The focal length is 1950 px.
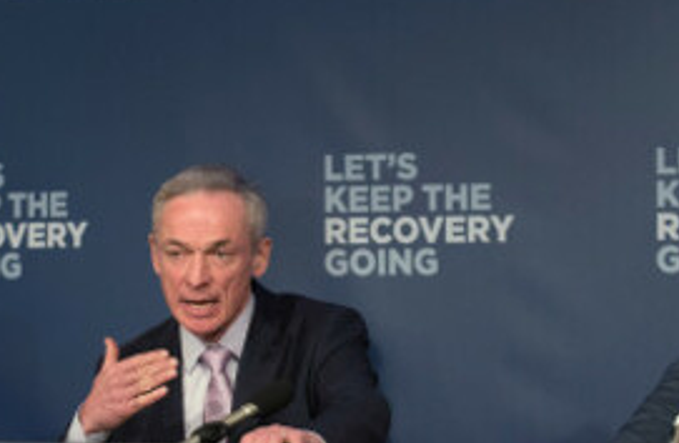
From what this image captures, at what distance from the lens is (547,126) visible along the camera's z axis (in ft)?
17.3

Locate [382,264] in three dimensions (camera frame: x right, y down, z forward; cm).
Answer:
(12, 12, 532)

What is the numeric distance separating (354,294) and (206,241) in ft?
5.55

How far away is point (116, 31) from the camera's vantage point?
5.51 meters

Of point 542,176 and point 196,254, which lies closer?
point 196,254

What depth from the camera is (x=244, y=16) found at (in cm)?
546

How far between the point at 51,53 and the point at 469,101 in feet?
3.94

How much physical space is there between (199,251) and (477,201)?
1.75 m

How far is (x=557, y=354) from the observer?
5248 mm

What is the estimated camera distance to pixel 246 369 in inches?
142

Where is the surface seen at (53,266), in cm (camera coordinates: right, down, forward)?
(-81, 13, 548)

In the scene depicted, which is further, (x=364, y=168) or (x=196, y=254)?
(x=364, y=168)

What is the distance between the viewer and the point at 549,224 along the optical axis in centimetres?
525

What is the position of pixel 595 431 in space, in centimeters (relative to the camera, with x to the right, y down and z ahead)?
(68, 56, 522)

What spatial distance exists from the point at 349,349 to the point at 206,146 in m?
1.90

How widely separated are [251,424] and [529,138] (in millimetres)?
1994

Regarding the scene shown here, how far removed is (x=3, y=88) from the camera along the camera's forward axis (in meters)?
5.54

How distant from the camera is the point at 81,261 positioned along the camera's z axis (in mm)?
5469

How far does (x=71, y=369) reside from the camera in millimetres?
5476

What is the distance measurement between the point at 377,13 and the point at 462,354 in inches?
38.0

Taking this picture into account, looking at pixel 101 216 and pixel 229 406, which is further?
pixel 101 216
